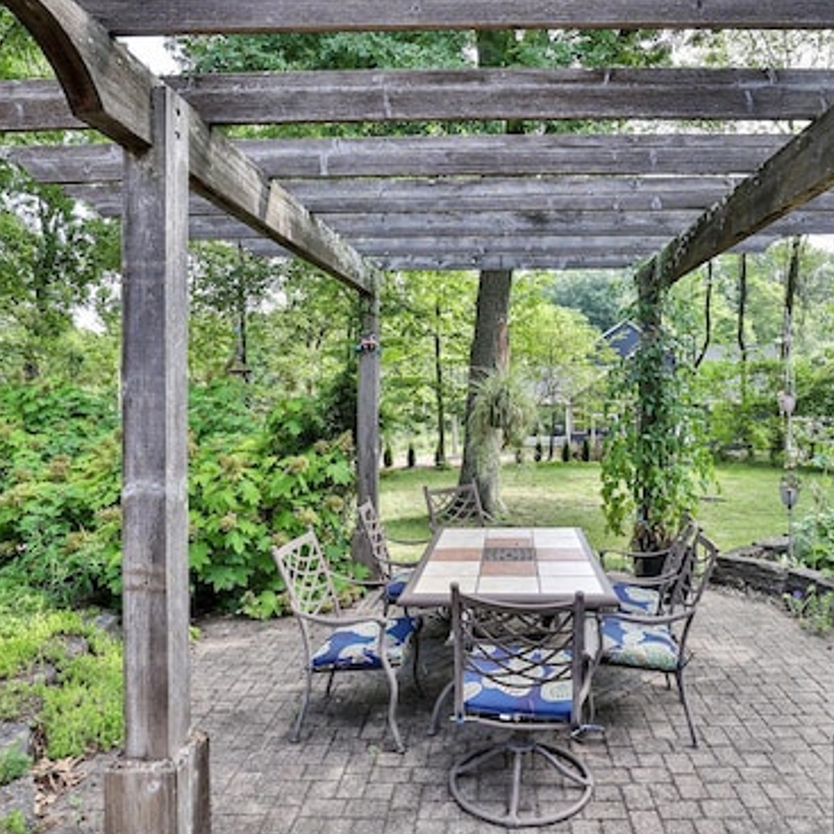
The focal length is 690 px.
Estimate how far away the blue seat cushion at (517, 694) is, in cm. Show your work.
Opposite edges: (460, 689), (574, 693)
Physical size ≈ 41.2 cm
Size in the image = √((574 − 460)² + (693 − 689)²) = 114 px
Depth = focal length × physical size ÷ size in the image = 690 × 41.2 ÷ 114 = 249.4 cm
